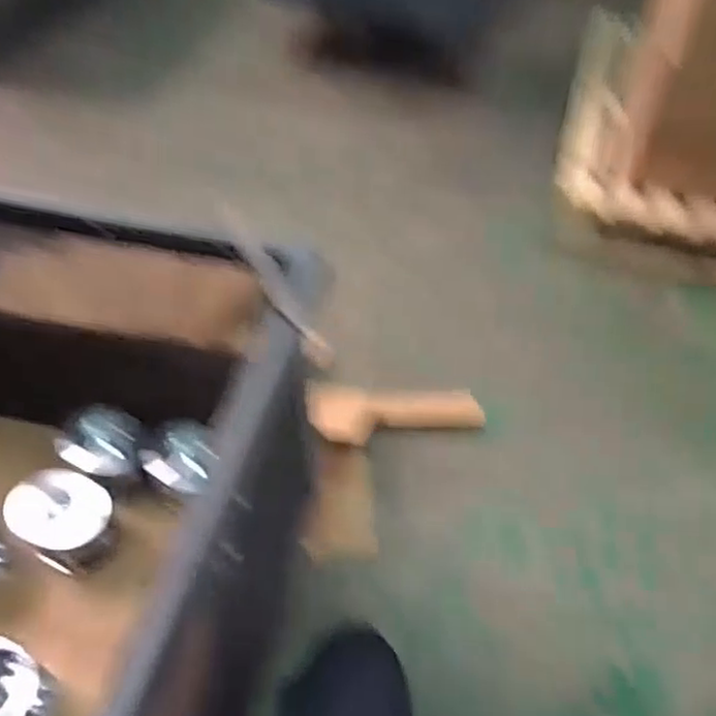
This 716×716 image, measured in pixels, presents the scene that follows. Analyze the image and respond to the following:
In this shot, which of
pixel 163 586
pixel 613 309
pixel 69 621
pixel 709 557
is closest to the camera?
pixel 163 586

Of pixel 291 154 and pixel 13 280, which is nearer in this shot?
pixel 13 280

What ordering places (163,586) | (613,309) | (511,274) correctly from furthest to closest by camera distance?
(511,274)
(613,309)
(163,586)

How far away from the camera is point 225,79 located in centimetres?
256.0

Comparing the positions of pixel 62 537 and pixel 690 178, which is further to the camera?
pixel 690 178

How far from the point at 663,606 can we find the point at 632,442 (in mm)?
339

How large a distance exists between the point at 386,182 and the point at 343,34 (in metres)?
0.471

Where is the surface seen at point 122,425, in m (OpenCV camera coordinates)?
(-0.360, 0.109, 1.119)

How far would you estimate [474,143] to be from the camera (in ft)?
8.427

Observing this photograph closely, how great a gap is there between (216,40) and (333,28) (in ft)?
1.254

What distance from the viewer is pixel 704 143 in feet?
5.758

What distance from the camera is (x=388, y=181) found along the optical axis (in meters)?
2.593

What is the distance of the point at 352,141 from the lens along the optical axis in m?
2.639

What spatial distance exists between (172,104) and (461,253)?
1.114m

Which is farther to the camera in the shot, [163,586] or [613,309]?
[613,309]

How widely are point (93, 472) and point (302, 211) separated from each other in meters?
1.690

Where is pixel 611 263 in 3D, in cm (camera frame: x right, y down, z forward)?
(76.0, -27.4, 211.0)

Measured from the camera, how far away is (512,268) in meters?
2.352

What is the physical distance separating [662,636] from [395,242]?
161.7 cm

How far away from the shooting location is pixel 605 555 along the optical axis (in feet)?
4.482

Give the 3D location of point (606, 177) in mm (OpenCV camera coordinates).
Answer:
(658, -466, 1888)

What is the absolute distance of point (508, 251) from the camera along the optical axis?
2.362m

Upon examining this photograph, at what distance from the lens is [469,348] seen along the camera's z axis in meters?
2.371
